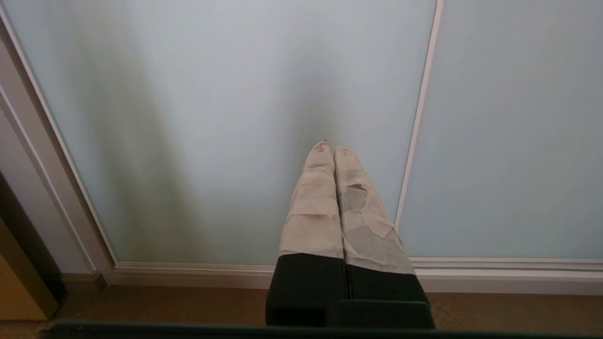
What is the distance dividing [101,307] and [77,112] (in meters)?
0.59

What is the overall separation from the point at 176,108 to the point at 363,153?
420mm

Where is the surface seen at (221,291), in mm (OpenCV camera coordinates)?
(-250, 369, 921)

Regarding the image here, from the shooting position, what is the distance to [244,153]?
0.69m

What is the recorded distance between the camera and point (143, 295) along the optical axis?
903mm

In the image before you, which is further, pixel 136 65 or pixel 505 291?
pixel 505 291

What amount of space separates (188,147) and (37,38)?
331 millimetres

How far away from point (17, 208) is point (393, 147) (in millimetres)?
902

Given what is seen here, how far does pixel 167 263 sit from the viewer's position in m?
0.90

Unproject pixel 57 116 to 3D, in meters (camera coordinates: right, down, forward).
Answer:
(-0.523, -0.117, 0.634)

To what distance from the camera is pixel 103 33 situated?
559 millimetres

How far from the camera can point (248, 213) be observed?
786 millimetres

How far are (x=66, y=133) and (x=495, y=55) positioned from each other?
91.9 cm

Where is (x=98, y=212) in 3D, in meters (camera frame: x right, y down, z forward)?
(-0.530, 0.106, 0.773)

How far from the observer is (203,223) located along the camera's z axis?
80.6 cm

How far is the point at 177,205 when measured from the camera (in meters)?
0.77

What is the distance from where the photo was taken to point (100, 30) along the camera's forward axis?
556 mm

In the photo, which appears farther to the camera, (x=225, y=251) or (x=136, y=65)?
(x=225, y=251)

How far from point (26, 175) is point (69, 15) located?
1.142ft

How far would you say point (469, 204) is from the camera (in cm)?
78.2

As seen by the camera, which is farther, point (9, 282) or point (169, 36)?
point (9, 282)
